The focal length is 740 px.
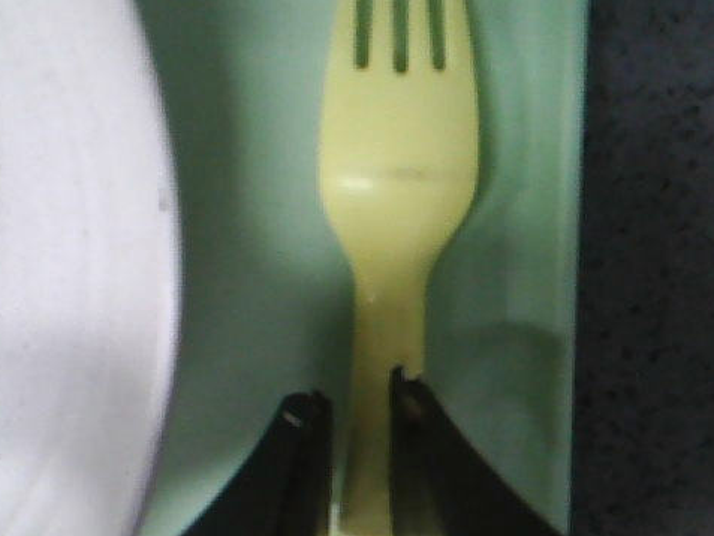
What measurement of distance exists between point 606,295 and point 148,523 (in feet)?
0.301

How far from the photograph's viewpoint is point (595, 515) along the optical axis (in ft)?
0.444

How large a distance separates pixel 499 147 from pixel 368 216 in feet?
0.081

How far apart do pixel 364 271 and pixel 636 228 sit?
1.86 inches

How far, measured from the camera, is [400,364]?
0.120 meters

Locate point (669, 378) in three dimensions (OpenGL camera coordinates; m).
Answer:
(0.054, -0.019, -0.130)

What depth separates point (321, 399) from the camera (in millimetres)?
109

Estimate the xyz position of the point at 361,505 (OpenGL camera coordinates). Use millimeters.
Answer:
(1, -38, -120)

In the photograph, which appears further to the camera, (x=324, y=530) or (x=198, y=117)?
(x=198, y=117)

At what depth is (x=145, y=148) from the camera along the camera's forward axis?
110 millimetres

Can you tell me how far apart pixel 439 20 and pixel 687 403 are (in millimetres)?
78

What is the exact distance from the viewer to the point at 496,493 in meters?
0.083

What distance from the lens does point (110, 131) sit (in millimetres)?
114

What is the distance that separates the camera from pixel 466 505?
0.264 ft

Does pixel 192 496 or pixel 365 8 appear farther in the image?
pixel 192 496

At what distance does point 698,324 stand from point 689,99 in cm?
3.8

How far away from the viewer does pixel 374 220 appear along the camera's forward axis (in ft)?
0.381

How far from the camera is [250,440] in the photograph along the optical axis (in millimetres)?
133

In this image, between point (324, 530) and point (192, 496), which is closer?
point (324, 530)

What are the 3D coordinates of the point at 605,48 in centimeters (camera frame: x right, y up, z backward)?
(4.1, 3.6, -12.1)

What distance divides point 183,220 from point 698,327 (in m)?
0.090
